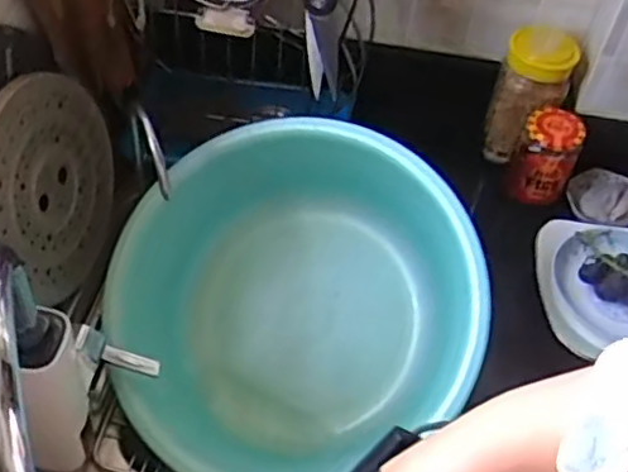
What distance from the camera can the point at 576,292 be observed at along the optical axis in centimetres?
81.6

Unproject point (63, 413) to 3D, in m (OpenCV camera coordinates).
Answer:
(-0.223, 0.157, 0.677)

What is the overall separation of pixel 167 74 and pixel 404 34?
308 millimetres

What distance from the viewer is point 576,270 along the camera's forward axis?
825 millimetres

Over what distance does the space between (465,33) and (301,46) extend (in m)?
0.279

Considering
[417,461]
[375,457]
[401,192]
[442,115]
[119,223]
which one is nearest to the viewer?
[417,461]

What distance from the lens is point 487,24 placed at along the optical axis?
931mm

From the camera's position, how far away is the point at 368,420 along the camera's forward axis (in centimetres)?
80.9

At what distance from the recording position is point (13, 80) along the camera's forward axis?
2.281 ft

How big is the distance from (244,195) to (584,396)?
0.504 metres

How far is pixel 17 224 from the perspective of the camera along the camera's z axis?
70.6cm

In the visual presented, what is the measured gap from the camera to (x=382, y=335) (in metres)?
0.861

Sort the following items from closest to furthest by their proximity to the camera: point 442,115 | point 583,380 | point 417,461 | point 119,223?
point 583,380 < point 417,461 < point 119,223 < point 442,115

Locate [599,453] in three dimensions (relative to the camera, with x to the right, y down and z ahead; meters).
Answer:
(0.128, 0.098, 0.345)

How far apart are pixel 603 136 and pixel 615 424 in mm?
616

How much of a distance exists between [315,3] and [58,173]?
0.993 ft

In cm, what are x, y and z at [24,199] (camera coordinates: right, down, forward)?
(-27.3, -3.5, 70.9)

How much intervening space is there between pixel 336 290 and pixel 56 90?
36.6cm

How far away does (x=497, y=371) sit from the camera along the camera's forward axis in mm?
1023

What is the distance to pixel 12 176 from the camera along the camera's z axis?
67.8 cm

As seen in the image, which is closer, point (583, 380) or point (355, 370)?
point (583, 380)

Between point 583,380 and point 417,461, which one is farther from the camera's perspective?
point 417,461

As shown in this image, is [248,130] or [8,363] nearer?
[8,363]
